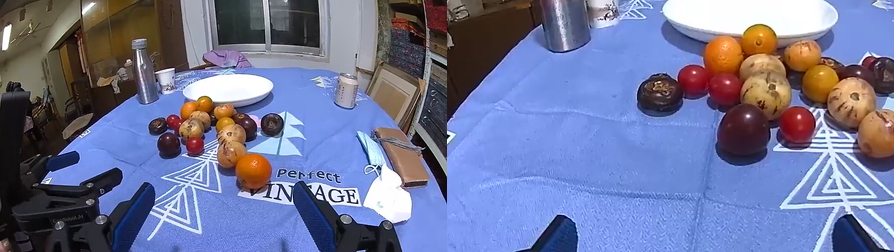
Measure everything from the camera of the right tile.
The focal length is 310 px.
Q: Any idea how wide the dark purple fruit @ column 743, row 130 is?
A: approximately 3.8 centimetres
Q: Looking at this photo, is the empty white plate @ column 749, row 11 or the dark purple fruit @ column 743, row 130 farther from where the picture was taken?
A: the empty white plate
